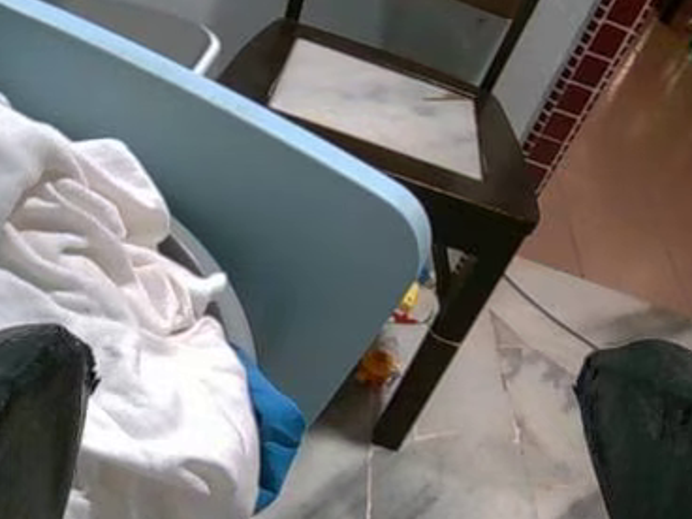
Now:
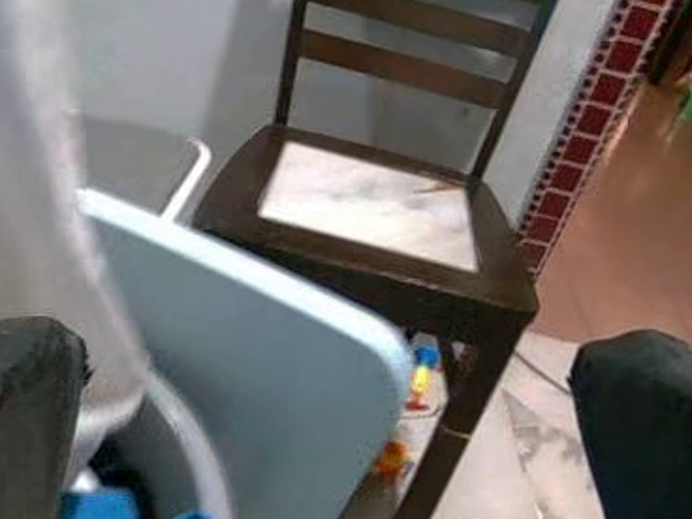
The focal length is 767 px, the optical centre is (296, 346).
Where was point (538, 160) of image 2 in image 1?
[548, 79]
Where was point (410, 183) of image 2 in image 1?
[420, 90]
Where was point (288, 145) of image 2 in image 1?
[299, 42]
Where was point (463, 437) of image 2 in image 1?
[453, 345]
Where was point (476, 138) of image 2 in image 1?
[489, 49]
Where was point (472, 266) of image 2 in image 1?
[477, 174]
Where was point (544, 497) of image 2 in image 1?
[522, 414]
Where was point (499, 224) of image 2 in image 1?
[506, 136]
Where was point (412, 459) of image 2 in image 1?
[398, 369]
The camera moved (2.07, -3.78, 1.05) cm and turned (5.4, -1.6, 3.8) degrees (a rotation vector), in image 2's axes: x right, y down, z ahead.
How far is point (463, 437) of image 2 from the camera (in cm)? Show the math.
Same point in image 1: (453, 345)
Lens distortion: small
Without the rotation = (453, 345) rotated by (-5.4, 1.6, -3.8) degrees = (478, 406)
Disparity in y = 406 - 437 = -31 px
Pixels from centre = 406 - 346 = 60 px
Depth = (focal length * move down - pixels from centre * move ahead) / disparity = (767 * (-3.78) - 60 * 1.05) / (-31) = (-2899.26 - 63) / (-31) = -2962.26 / (-31) = 95.6 cm
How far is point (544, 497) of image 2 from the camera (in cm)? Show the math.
Same point in image 1: (522, 414)
Lens distortion: small
Without the rotation = (522, 414) rotated by (-5.4, 1.6, -3.8) degrees = (555, 472)
Disparity in y = 472 - 497 = -25 px
Pixels from centre = 472 - 346 = 126 px
Depth = (focal length * move down - pixels from centre * move ahead) / disparity = (767 * (-3.78) - 126 * 1.05) / (-25) = (-2899.26 - 132.3) / (-25) = -3031.56 / (-25) = 121.3 cm
